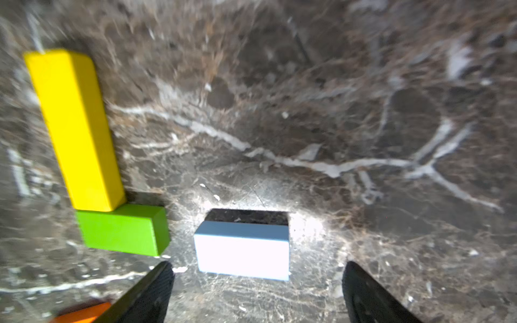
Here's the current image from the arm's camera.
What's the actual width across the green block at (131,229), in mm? The green block at (131,229) is roughly 31 mm across.
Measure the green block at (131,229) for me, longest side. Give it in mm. The physical length of the green block at (131,229) comes to roughly 62 mm.
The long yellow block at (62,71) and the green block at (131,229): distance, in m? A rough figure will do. As the crow flies, the long yellow block at (62,71) to the green block at (131,229) is 0.09 m.
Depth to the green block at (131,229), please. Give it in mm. The distance between the lens and the green block at (131,229) is 120 mm.
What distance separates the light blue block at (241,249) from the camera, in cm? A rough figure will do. Looking through the camera, the light blue block at (241,249) is about 11 cm away.
